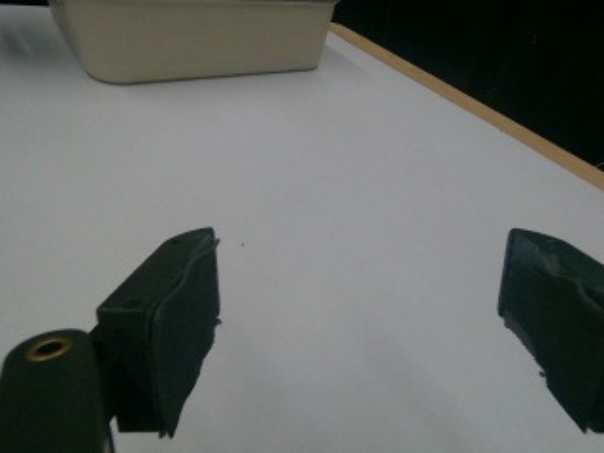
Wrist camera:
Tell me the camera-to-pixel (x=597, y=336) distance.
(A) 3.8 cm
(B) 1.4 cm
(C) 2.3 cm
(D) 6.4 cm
D
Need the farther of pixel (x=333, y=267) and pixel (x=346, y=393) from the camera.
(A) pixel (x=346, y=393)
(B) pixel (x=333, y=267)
B
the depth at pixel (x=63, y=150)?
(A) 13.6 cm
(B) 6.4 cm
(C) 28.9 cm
C
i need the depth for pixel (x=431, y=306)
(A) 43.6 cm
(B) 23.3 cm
B
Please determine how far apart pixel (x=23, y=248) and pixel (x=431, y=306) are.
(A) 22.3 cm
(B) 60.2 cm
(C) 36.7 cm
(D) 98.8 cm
A
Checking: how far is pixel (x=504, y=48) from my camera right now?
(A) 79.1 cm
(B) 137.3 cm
B
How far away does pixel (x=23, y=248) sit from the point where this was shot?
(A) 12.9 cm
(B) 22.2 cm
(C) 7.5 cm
B
